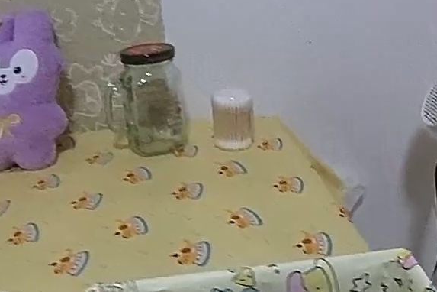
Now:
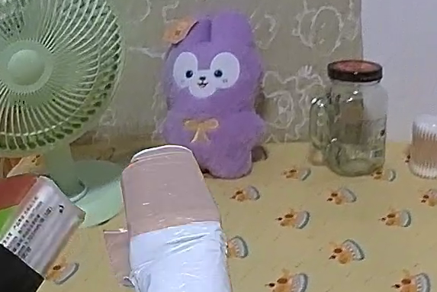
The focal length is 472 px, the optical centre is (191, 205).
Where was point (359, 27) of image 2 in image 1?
[159, 11]
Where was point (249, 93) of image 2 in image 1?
[48, 86]
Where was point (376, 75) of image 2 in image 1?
[167, 55]
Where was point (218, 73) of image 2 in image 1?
[17, 70]
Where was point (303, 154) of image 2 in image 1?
[109, 140]
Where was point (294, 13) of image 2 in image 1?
[95, 4]
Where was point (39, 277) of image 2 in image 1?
moved
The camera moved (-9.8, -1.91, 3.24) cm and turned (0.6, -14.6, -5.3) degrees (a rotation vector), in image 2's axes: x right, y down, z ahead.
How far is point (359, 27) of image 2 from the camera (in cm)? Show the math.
Same point in image 1: (159, 11)
Lens distortion: too large to triangulate
Depth ≈ 62.1 cm
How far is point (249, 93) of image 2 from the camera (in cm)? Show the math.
Same point in image 1: (48, 86)
Lens distortion: too large to triangulate
Depth ≈ 61.1 cm
